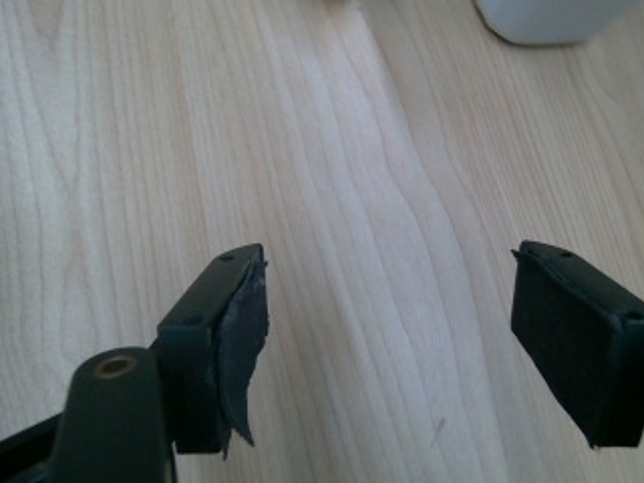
Query: How far from the camera would you say the surface at (254,49) is?
Result: 0.165 m
Query: Please give distance of the surface at (212,141) from the surface at (514,79).
Result: 0.134 m
Query: How far into the scene is the surface at (596,31), counting from the camera?
Result: 0.179 m
Query: Looking at this photo, is the surface at (67,335) or the surface at (475,409) farther from where the picture was taken?
Result: the surface at (475,409)
